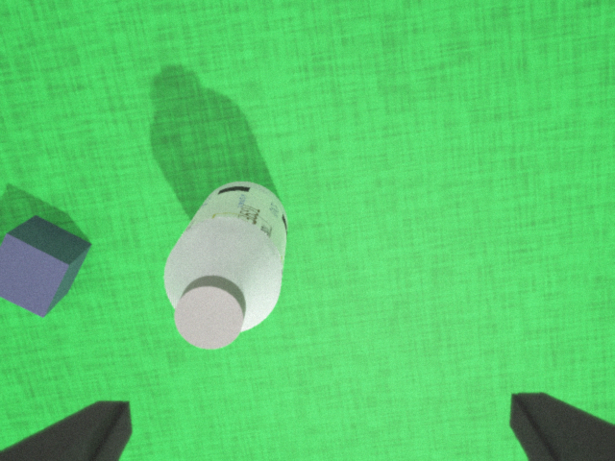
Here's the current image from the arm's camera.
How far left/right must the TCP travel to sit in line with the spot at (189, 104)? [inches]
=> 3.1in to the left
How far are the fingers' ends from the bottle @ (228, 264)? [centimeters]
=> 15.7cm
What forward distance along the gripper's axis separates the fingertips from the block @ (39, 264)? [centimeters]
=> 23.2cm
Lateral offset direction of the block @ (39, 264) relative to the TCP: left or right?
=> Left
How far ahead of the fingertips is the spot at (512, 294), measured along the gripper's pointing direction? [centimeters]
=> 27.5cm
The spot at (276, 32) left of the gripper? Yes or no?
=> Yes
